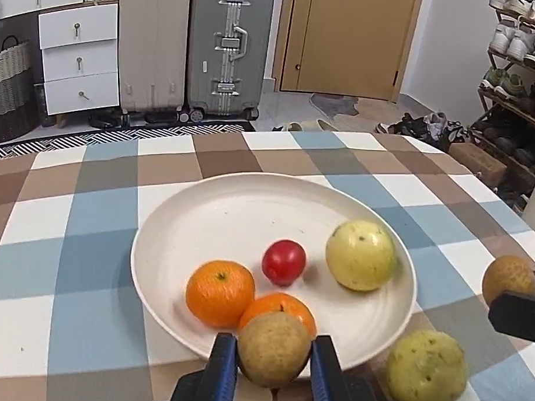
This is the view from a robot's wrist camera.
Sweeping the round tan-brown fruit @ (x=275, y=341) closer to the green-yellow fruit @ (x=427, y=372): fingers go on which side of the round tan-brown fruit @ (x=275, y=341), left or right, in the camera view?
left
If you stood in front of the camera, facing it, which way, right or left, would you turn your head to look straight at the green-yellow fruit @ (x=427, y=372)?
left
